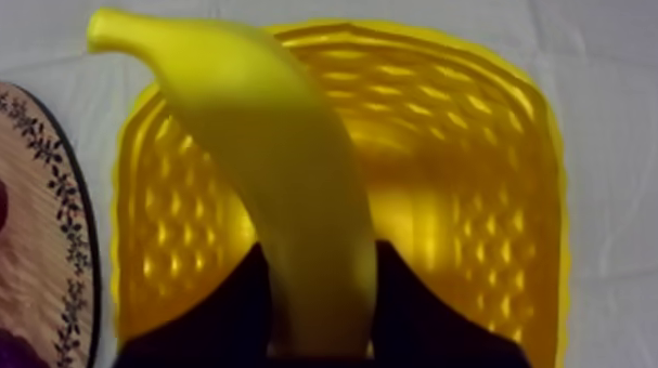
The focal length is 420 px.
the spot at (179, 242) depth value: 0.196 meters
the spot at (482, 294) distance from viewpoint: 0.212 meters
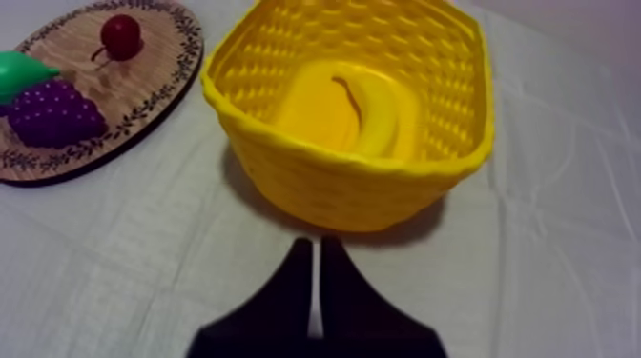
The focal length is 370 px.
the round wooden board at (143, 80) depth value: 0.331 meters
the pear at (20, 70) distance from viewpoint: 0.283 meters
